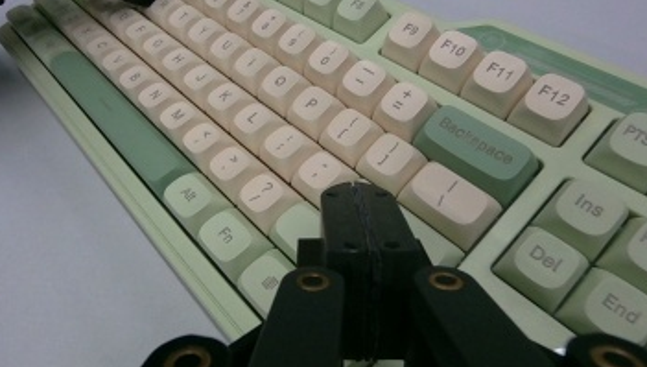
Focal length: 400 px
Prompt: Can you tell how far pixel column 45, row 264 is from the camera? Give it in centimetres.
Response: 17.2 cm.

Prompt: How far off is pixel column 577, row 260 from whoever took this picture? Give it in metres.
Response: 0.105 m.

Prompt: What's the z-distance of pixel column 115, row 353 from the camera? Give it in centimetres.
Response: 14.6 cm.

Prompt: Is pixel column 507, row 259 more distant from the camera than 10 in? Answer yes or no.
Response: No.

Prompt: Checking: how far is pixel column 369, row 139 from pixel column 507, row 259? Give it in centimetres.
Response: 5.8 cm.

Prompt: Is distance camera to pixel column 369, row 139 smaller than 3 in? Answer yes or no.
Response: No.

